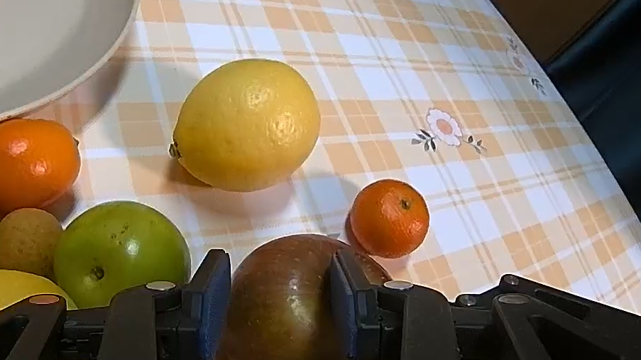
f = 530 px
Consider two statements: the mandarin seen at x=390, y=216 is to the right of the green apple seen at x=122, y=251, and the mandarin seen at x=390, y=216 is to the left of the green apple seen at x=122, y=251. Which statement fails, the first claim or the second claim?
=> the second claim
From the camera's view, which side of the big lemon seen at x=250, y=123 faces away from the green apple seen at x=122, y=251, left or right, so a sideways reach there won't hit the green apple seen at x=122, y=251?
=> right
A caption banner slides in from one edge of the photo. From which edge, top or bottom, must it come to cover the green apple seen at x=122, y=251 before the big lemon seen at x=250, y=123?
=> bottom
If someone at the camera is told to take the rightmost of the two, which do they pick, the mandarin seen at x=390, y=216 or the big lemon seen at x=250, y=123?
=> the mandarin
